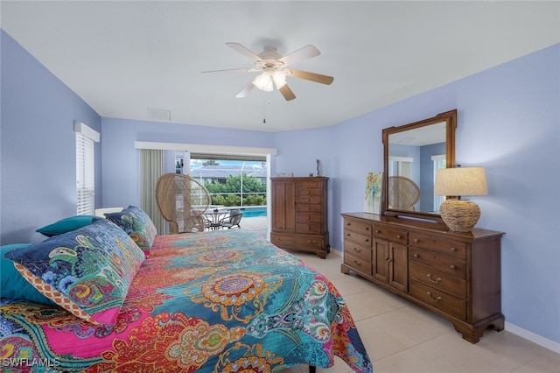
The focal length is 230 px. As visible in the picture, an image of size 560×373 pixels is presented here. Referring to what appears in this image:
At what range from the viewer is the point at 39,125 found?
2035mm

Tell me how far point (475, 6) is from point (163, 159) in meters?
4.42

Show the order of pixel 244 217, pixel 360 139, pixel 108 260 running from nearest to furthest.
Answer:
pixel 108 260
pixel 360 139
pixel 244 217

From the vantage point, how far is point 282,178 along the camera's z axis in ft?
14.7

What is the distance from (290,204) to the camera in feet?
14.6

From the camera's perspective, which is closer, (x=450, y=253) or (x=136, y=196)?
(x=450, y=253)

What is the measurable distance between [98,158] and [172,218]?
147 cm

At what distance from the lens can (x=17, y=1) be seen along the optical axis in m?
1.41

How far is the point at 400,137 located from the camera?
3221 mm

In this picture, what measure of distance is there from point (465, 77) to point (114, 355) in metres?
3.59

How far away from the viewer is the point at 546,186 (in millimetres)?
1947

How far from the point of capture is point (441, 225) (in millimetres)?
2531

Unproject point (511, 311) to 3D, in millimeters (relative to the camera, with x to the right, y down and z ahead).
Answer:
(2116, 1140, 2146)

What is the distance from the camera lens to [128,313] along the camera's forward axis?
3.82 ft

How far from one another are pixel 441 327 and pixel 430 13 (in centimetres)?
261

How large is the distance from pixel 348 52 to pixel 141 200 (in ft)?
13.0

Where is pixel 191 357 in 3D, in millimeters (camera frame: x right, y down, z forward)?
(-444, 855, 1173)

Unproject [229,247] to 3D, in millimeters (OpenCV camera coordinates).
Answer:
(-487, 588, 2271)

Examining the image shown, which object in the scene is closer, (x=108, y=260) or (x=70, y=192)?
(x=108, y=260)

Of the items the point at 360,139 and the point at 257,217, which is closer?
the point at 360,139

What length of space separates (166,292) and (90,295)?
14.0 inches

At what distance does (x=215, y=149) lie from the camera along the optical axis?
4559 millimetres

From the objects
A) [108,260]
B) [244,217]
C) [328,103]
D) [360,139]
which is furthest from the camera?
[244,217]
